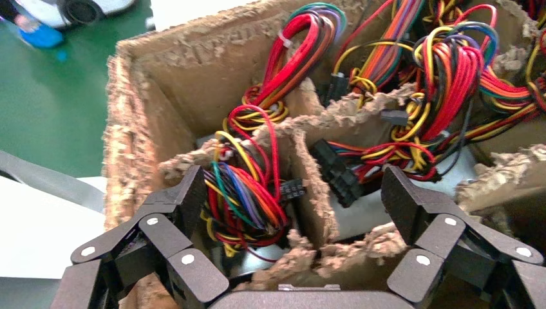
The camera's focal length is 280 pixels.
distance camera to point (x=498, y=115):
20.2 centimetres
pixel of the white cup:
not in this picture
point (x=198, y=34) distance from point (x=505, y=119):
22.2 centimetres
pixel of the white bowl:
not in frame
3D dist the cardboard divider seen at (x=308, y=187) to point (x=159, y=77):
14.0 centimetres
